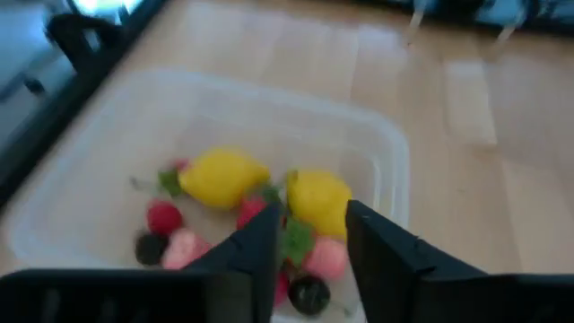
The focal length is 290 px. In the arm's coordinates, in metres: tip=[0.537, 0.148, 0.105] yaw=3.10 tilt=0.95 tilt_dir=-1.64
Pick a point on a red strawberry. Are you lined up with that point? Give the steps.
Red strawberry: pixel (164, 214)
Going straight down, the gripper lands at: (302, 273)
Gap right in the picture: about -0.095 m
Gap up in the picture: about 0.038 m
Picture right, in the arm's axes = (cos(yaw), sin(yaw)) = (cos(3.10), sin(3.10)) = (-0.999, 0.042)
Picture up, in the arm's axes = (-sin(yaw), cos(yaw)) = (-0.042, -0.999)
Move = gap right * picture right + gap up * picture up = -0.095 * (-0.999, 0.042) + 0.038 * (-0.042, -0.999) = (0.093, -0.042) m
New position = tip + move = (0.537, 0.148) + (0.093, -0.042) = (0.630, 0.106) m
Distance to move = sqrt(0.093^2 + (-0.042)^2) = 0.102 m
Lined up (within 0.02 m)? 0.102 >= 0.02, so no
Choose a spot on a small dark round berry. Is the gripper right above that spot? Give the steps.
Small dark round berry: pixel (152, 242)
Going straight down, the gripper lands at: (302, 273)
Gap right in the picture: about -0.100 m
Gap up in the picture: about 0.019 m
Picture right, in the arm's axes = (cos(yaw), sin(yaw)) = (cos(3.10), sin(3.10)) = (-0.999, 0.042)
Picture up, in the arm's axes = (-sin(yaw), cos(yaw)) = (-0.042, -0.999)
Move = gap right * picture right + gap up * picture up = -0.100 * (-0.999, 0.042) + 0.019 * (-0.042, -0.999) = (0.099, -0.023) m
New position = tip + move = (0.537, 0.148) + (0.099, -0.023) = (0.636, 0.125) m
Distance to move = sqrt(0.099^2 + (-0.023)^2) = 0.102 m
Lined up (within 0.02 m)? 0.102 >= 0.02, so no
